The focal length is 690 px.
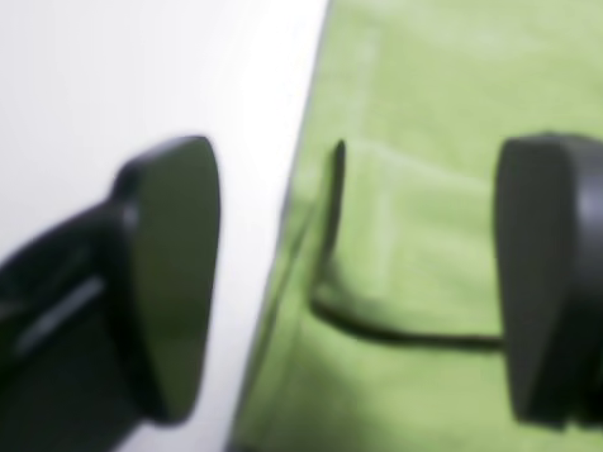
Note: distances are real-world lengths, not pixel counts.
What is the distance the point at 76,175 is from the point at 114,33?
0.05 meters

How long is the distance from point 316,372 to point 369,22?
0.11 m

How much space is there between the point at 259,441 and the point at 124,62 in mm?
120

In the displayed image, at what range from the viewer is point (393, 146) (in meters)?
0.21

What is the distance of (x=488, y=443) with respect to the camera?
0.630ft

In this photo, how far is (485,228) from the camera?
8.07 inches

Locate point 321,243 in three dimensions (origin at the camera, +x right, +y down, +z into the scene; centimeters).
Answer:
(0.7, 0.5, 20.5)

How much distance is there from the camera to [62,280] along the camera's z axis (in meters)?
0.08

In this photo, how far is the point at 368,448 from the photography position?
192 mm

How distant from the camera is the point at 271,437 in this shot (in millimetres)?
192

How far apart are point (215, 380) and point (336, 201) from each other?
0.204 feet

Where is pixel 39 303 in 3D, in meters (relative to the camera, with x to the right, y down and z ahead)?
(-0.027, 0.008, 0.077)

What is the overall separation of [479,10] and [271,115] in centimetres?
7.7

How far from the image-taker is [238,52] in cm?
21.9

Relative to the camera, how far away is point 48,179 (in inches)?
8.29

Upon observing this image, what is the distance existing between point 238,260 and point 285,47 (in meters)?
0.07

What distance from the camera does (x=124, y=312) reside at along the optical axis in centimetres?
8.5

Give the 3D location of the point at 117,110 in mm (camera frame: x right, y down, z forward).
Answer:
(-54, -35, 215)
